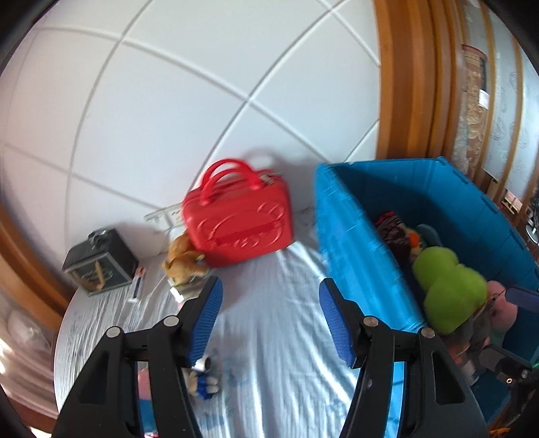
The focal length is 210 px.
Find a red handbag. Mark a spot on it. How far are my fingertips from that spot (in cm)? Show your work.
Where the fingertips would meet: pixel (268, 281), depth ≈ 13.1 cm
Red handbag: pixel (239, 222), depth ≈ 53.0 cm
Forward = object depth - fingertip depth = 53.0 - 13.1 = 39.9 cm
Right of the fingertips ≈ -7.5 cm
Down from the fingertips ≈ -4.8 cm
Straight-line distance = sqrt(forward^2 + right^2 + down^2) = sqrt(39.9^2 + (-7.5)^2 + (-4.8)^2) = 40.9 cm
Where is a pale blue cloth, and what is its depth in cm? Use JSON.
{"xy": [270, 354], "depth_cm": 42.5}
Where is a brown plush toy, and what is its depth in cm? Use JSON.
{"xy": [184, 263], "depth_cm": 51.0}
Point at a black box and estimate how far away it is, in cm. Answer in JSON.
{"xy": [101, 263], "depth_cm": 51.1}
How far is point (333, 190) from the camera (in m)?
0.362
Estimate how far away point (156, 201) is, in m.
0.588
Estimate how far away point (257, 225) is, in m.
0.548
